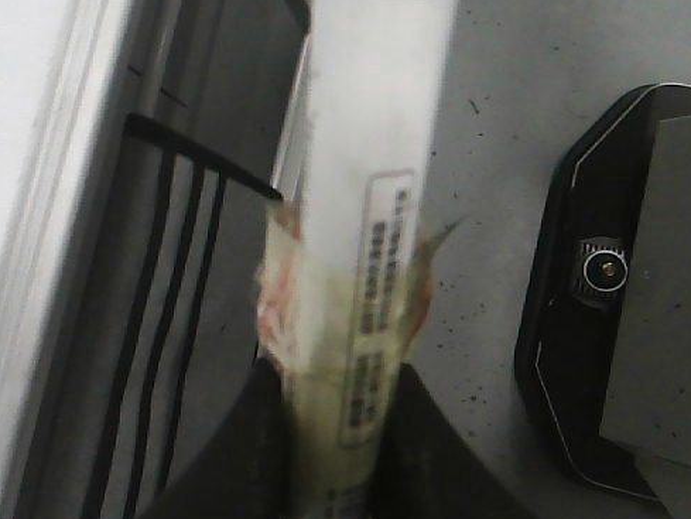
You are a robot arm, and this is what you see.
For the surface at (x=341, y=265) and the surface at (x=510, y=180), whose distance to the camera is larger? The surface at (x=510, y=180).
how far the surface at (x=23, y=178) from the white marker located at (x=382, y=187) 7.3 in.
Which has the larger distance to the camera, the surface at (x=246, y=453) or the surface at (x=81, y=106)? The surface at (x=81, y=106).
